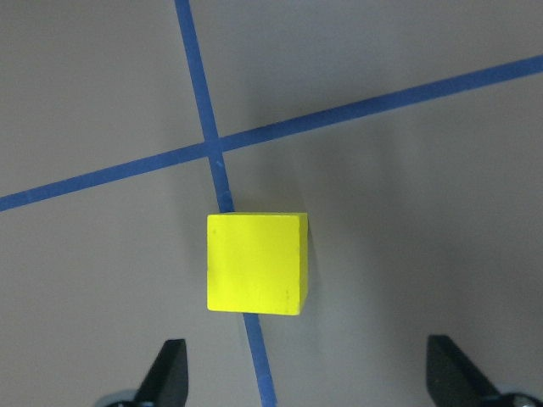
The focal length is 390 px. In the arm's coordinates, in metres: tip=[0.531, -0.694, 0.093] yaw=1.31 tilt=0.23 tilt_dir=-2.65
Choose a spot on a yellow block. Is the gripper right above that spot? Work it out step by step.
Yellow block: at (257, 250)
Spot straight below the gripper: (317, 303)
Offset right in the image ≈ -0.027 m
Offset up in the image ≈ 0.036 m
Image right, in the arm's axes = (cos(yaw), sin(yaw)) = (cos(1.31), sin(1.31)) = (0.258, 0.966)
Image up, in the arm's axes = (-sin(yaw), cos(yaw)) = (-0.966, 0.258)
Move = offset right · image right + offset up · image up = -0.027 · (0.258, 0.966) + 0.036 · (-0.966, 0.258) = (-0.042, -0.017) m
New position = tip + move = (0.531, -0.694) + (-0.042, -0.017) = (0.489, -0.711) m
Length of the move = √((-0.042)² + (-0.017)²) = 0.045 m
Lined up (within 0.02 m)? 0.045 ≥ 0.02, so no
